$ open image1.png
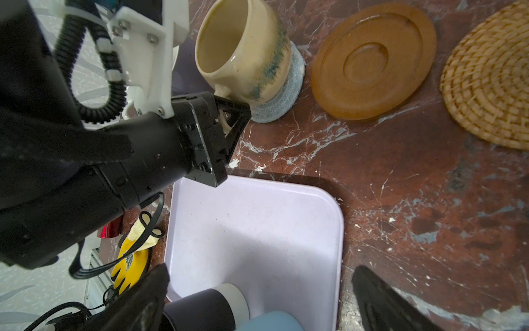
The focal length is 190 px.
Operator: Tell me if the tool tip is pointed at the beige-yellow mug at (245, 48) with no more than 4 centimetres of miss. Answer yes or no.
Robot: no
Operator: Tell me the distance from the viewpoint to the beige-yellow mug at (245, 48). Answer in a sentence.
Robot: The beige-yellow mug at (245, 48) is at a depth of 16.9 centimetres.
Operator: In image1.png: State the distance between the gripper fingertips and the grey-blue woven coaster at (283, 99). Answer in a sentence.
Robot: From the fingertips, the distance to the grey-blue woven coaster at (283, 99) comes to 20.3 centimetres.
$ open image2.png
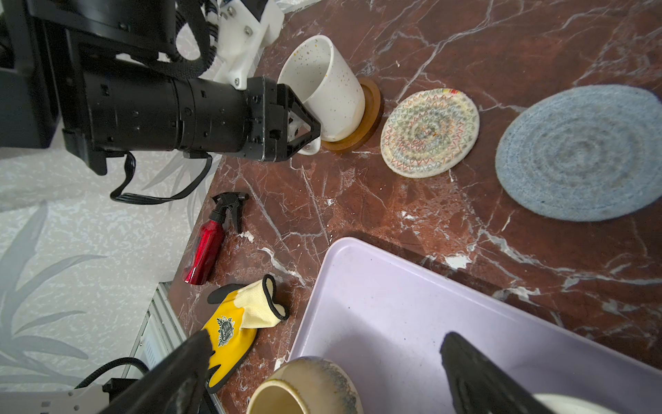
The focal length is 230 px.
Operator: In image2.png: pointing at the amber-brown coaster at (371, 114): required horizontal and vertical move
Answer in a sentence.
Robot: Getting the TCP in line with the amber-brown coaster at (371, 114) takes 7.0 centimetres to the right and 5.1 centimetres up.
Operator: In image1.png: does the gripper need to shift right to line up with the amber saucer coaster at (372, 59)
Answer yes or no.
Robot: yes
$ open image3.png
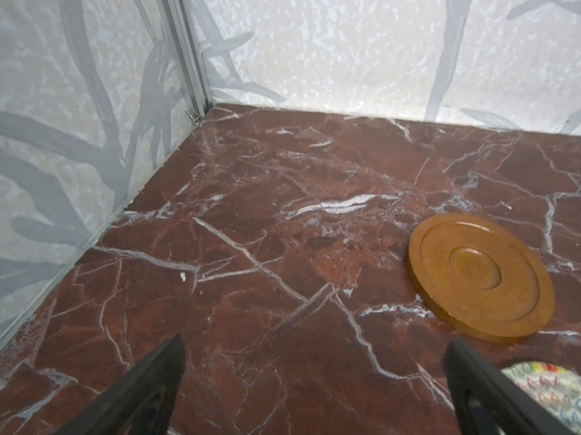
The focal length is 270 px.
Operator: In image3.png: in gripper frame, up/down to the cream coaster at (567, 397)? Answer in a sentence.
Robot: In the end effector frame, the vertical misalignment between the approach axis and the cream coaster at (567, 397) is 8.9 centimetres down.
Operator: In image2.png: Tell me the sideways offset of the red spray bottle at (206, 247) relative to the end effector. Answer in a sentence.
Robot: In the left-right direction, the red spray bottle at (206, 247) is displaced from the claw by 21.9 centimetres to the left.
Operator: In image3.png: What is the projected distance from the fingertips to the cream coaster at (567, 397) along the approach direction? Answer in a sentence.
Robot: The forward offset of the cream coaster at (567, 397) from the gripper's fingertips along the gripper's pointing direction is 3.4 centimetres.
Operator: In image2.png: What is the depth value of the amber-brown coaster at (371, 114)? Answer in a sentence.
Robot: The amber-brown coaster at (371, 114) is at a depth of 31.5 centimetres.
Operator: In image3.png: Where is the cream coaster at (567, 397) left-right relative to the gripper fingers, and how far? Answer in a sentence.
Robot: Relative to the jaws, the side-to-side position of the cream coaster at (567, 397) is 15.7 centimetres to the right.
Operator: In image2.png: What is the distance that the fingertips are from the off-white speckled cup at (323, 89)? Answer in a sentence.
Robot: Distance from the claw tips to the off-white speckled cup at (323, 89) is estimated at 23.5 centimetres.
